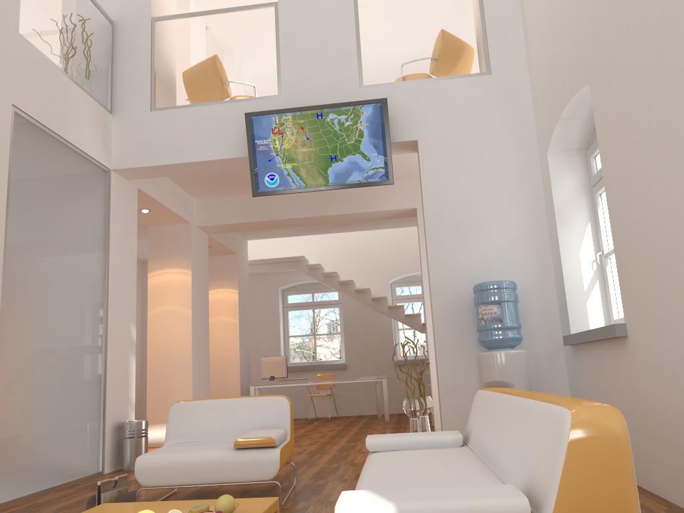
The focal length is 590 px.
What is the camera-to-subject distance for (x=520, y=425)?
2122 mm

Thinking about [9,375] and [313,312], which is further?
[313,312]

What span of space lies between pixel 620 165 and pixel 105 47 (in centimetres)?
522

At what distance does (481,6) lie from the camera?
5989mm

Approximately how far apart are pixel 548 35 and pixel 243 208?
4858mm

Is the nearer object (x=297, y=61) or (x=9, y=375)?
(x=9, y=375)

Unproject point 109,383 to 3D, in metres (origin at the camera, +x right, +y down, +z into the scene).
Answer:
(-2.26, 1.23, 5.74)

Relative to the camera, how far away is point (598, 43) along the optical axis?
12.4ft

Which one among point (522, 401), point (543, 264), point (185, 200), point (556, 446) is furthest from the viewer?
point (185, 200)

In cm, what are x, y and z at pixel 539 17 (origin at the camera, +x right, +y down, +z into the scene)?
(173, -210, 520)

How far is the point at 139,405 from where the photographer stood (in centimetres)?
1206

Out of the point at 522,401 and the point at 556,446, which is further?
the point at 522,401

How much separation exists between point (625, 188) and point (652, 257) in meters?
0.51

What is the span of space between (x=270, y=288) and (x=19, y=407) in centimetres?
790

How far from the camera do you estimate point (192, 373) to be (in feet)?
26.0

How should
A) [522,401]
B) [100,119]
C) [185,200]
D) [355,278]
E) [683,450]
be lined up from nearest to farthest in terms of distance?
[522,401], [683,450], [100,119], [185,200], [355,278]

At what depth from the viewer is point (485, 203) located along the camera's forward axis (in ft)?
18.3

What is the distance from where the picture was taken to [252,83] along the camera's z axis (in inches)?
242

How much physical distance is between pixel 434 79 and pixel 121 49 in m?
3.36

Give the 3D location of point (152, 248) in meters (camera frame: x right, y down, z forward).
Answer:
(-2.66, -0.12, 8.31)

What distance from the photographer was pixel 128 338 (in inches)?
244

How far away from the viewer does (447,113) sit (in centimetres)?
580

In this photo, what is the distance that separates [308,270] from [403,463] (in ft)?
29.3
